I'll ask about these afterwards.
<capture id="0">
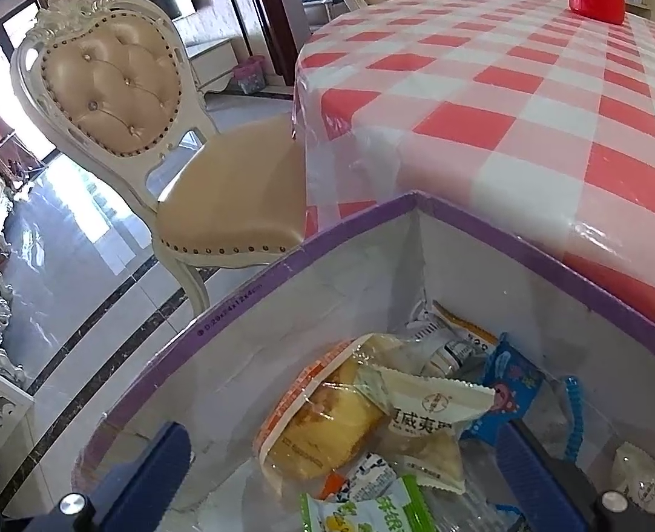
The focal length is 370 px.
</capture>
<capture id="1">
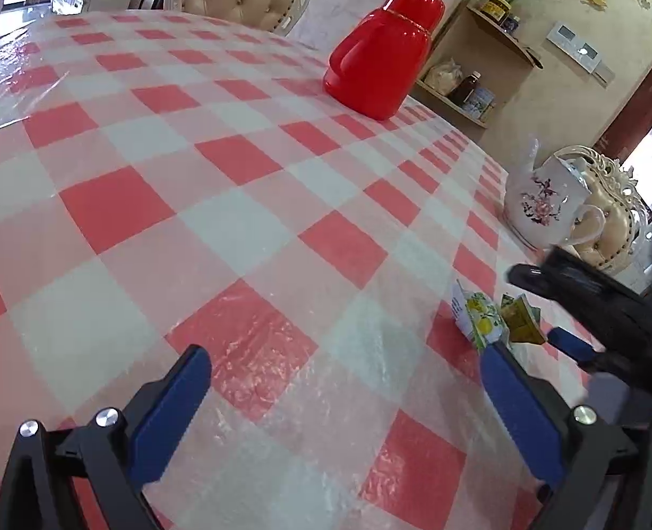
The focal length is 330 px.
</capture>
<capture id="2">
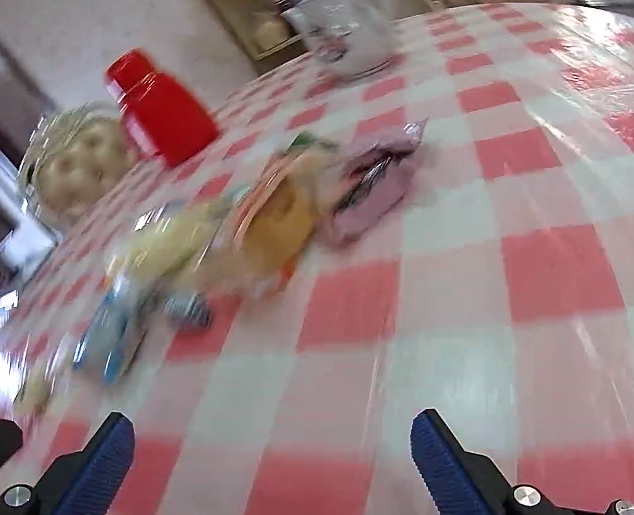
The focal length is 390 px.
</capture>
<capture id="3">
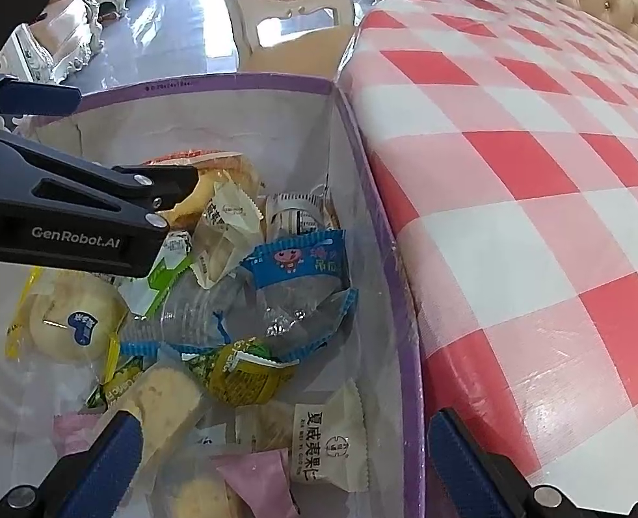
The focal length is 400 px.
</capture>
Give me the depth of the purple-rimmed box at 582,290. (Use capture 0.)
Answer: I'd estimate 5.7in.
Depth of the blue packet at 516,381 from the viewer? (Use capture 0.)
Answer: That's 7.6in.
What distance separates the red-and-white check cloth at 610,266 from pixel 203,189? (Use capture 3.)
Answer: Estimated: 10.3in.
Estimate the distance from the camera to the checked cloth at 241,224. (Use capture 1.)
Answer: Depth: 7.9in.
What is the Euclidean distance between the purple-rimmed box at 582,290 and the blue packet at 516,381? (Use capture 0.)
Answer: My estimate is 3.0in.
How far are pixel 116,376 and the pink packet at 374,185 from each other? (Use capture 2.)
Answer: They're about 8.7in apart.
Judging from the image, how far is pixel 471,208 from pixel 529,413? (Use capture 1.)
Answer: I get 15.8in.
